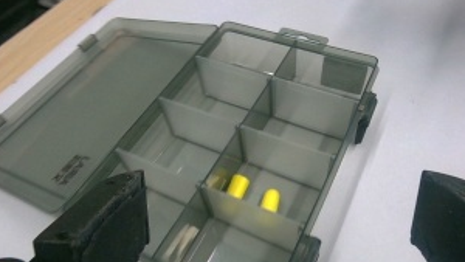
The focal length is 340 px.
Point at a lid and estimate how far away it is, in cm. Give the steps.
Pixel: (39, 149)
Edge pixels: (2, 186), (192, 24)
Span in pixels = sqrt((192 - 2)**2 + (186 - 24)**2) = 250 px
Real span ~ 20.1 cm
Depth = focal length * real span / span in pixels = 340 * 20.1 / 250 = 27.3 cm
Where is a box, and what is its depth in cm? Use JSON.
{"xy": [182, 90], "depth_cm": 25.9}
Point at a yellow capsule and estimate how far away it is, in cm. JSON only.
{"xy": [237, 186], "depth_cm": 22.6}
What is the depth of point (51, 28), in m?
0.38
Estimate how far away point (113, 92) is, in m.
0.30
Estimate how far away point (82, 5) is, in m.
0.40
